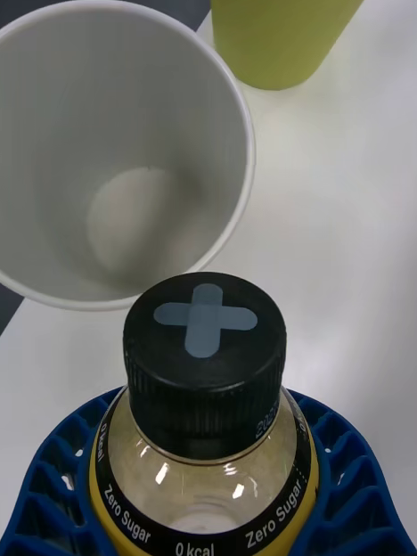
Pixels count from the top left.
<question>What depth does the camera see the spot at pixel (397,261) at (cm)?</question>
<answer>45.8 centimeters.</answer>
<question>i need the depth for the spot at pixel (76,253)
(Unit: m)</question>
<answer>0.388 meters.</answer>
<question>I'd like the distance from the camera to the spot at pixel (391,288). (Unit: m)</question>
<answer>0.455 meters.</answer>
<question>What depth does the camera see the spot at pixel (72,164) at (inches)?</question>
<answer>14.7 inches.</answer>
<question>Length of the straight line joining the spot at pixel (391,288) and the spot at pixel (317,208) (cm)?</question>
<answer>14.1 centimeters.</answer>
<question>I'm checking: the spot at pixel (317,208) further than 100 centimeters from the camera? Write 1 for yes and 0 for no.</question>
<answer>0</answer>
